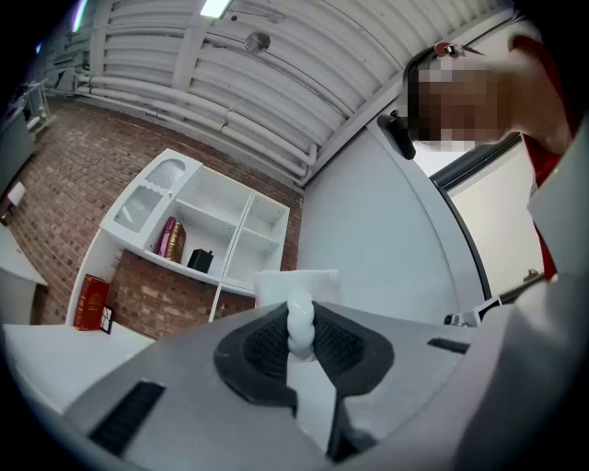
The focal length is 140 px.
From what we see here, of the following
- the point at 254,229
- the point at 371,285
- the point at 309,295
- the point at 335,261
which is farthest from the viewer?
the point at 254,229

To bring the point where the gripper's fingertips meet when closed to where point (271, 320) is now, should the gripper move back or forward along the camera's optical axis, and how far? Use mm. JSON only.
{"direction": "back", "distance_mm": 29}

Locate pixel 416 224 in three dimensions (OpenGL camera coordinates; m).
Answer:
(0.578, 0.053, -0.547)

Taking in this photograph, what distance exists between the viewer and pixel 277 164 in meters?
1.44

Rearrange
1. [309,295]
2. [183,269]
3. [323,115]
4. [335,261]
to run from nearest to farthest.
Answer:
[309,295] < [183,269] < [335,261] < [323,115]

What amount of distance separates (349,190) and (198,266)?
45.61 inches

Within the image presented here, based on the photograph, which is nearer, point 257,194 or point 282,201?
point 257,194

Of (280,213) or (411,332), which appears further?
(280,213)

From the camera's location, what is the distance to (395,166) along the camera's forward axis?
2.482ft

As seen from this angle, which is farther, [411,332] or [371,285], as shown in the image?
[371,285]

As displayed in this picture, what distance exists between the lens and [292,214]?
5.024 ft

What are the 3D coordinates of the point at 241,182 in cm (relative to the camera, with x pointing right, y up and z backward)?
(-55.4, 53.3, -130.6)

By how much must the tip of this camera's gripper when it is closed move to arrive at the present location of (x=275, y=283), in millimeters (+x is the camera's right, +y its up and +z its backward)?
(-26, 10, -7)

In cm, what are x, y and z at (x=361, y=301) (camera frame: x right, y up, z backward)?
(33.7, -34.6, -64.5)

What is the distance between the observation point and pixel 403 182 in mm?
674

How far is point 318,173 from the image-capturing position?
169.8 centimetres

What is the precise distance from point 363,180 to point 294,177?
82.4 cm

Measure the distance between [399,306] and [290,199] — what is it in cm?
145.6

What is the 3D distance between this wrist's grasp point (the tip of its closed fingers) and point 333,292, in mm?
27

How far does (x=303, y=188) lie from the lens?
1872mm

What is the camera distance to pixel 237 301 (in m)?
0.87

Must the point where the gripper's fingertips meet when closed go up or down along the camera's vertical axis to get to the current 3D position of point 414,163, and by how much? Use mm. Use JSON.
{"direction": "up", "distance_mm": 469}

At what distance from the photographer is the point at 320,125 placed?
135.3 cm

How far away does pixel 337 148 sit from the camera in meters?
1.38

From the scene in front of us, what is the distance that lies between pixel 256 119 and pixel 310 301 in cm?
178.9

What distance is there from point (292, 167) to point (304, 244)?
0.82 metres

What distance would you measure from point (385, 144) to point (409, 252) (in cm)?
84.6
